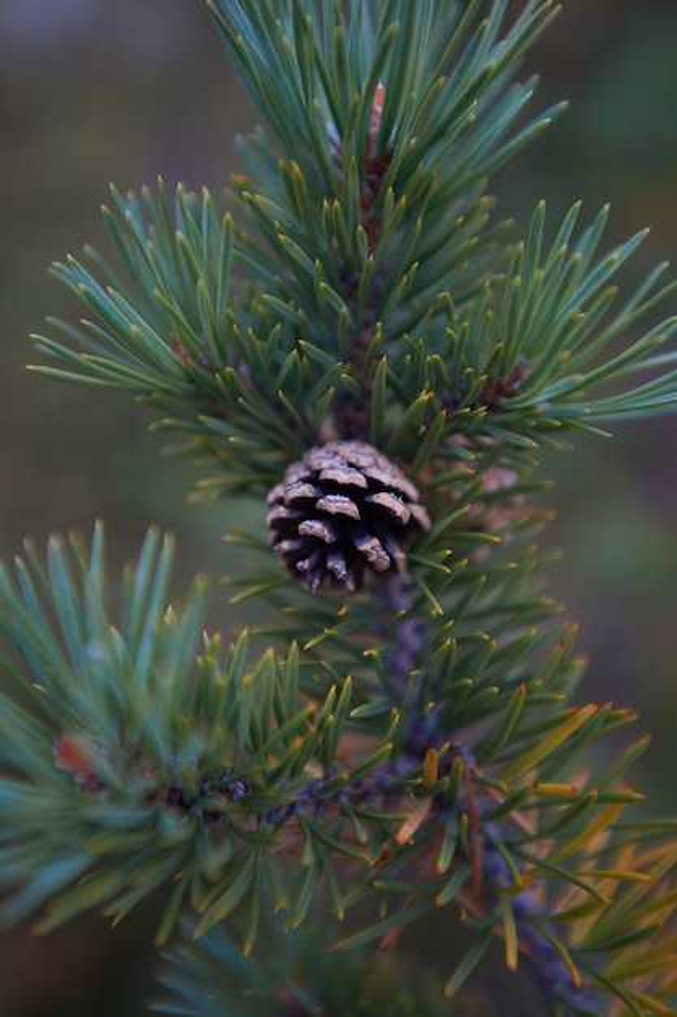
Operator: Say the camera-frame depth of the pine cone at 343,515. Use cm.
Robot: 31.9 cm
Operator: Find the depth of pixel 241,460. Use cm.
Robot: 35.2 cm
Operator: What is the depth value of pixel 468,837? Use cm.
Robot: 32.3 cm
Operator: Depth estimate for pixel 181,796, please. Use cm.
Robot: 28.7 cm
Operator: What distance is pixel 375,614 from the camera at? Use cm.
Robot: 34.7 cm
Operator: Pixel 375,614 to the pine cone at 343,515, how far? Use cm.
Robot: 3.7 cm
